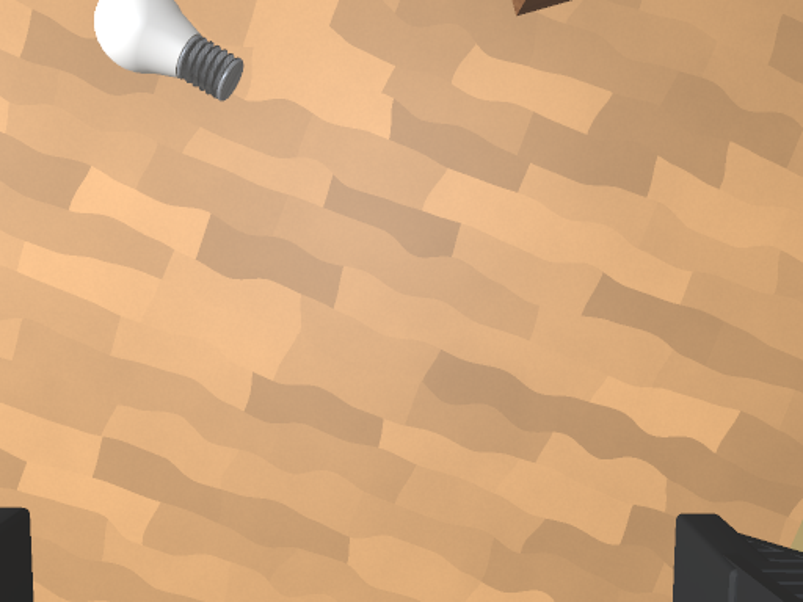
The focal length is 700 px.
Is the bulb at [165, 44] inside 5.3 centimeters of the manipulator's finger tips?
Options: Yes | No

No

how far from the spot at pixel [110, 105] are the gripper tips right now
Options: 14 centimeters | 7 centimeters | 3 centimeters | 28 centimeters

14 centimeters

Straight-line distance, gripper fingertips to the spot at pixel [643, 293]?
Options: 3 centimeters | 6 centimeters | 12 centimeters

12 centimeters

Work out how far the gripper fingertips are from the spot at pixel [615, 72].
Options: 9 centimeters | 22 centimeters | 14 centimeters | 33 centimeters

14 centimeters

